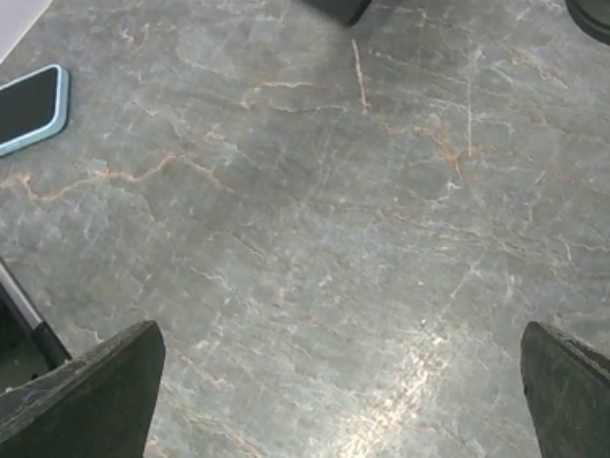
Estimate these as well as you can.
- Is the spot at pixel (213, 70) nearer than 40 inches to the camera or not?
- Yep.
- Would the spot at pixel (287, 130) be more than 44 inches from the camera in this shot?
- Nope.
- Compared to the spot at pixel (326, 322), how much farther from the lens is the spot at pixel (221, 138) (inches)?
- It's 3.8 inches farther away.
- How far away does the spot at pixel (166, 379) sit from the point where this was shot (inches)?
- Around 18.3 inches.
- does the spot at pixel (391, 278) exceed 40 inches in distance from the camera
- Nope.
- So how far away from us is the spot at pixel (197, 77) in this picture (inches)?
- The camera is 21.9 inches from the spot at pixel (197, 77).
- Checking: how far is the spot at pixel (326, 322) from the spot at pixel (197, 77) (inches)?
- ~10.1 inches
